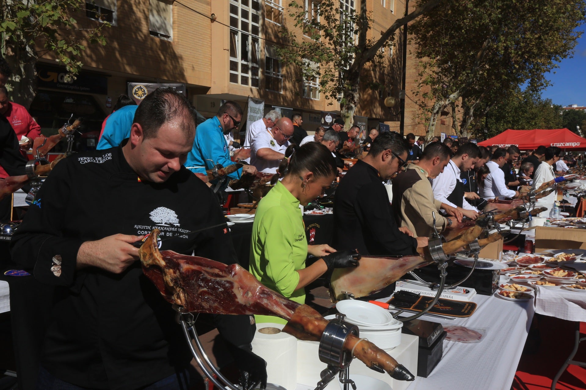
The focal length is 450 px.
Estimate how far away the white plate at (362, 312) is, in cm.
198.6
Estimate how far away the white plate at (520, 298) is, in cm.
319.0
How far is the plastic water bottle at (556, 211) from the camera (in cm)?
712.3
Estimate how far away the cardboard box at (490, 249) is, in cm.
419.9
